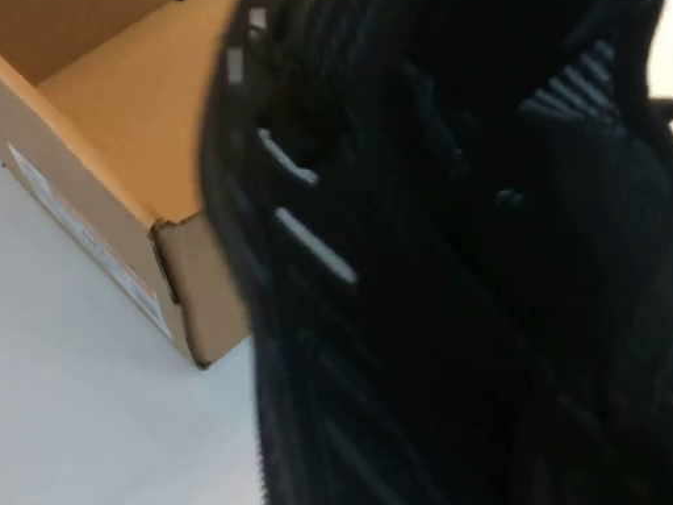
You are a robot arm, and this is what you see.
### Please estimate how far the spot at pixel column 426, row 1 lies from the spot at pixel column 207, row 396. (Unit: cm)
28.1cm

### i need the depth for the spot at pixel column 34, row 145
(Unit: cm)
32.6cm

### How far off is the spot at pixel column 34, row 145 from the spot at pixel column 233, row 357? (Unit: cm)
13.2cm

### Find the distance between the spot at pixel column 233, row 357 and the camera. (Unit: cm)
38.2cm

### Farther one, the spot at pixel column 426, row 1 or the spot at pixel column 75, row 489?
the spot at pixel column 75, row 489

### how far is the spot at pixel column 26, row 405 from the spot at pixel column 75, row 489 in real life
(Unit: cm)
4.9cm

